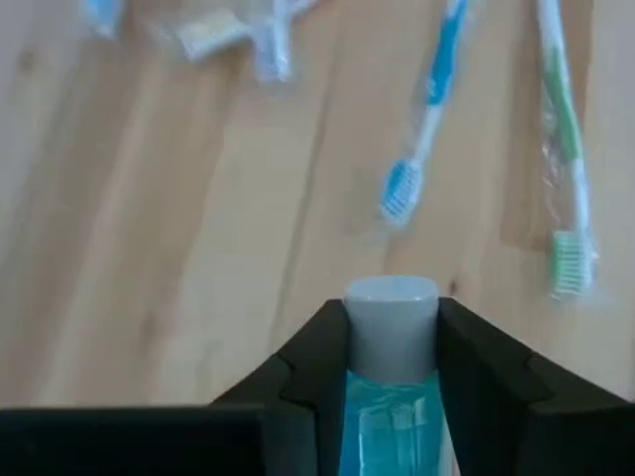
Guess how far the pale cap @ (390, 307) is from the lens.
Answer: about 9.3 cm
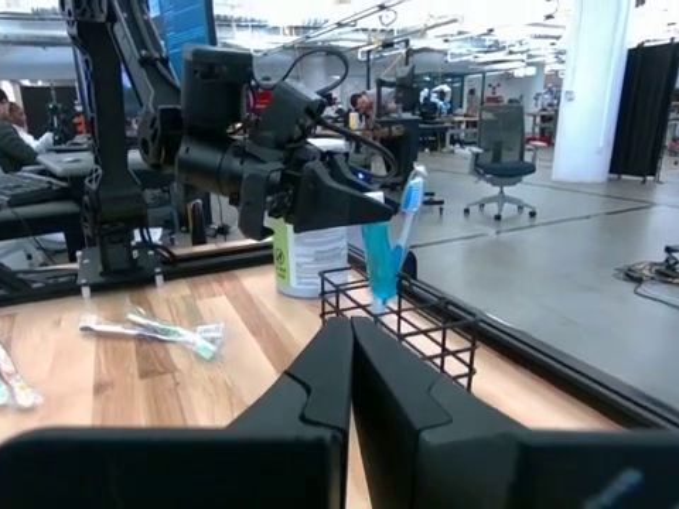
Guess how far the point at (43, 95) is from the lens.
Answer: about 386.8 cm
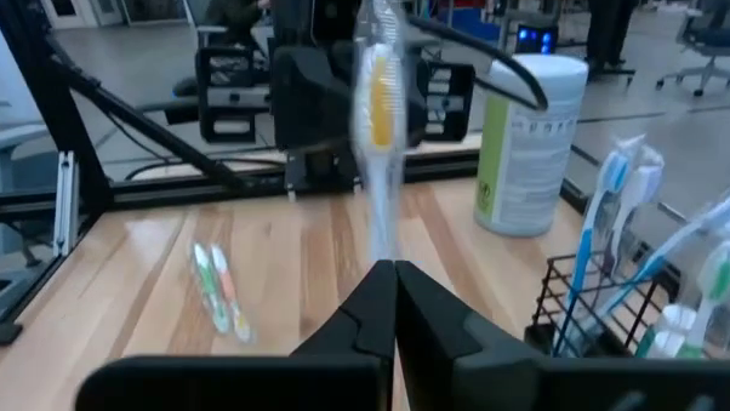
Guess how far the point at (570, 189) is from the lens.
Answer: about 60.6 cm
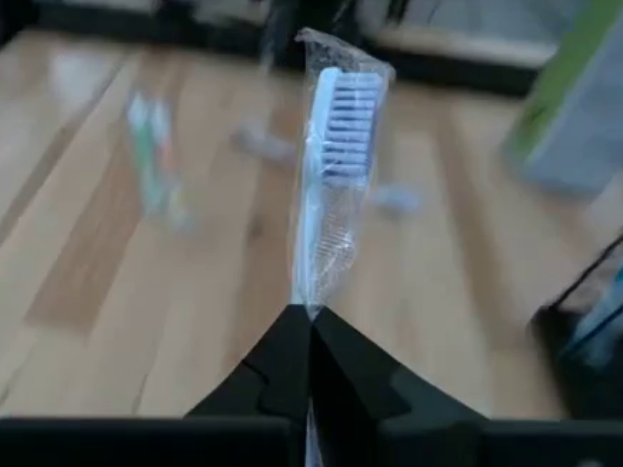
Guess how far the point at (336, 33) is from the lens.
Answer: about 57.4 cm
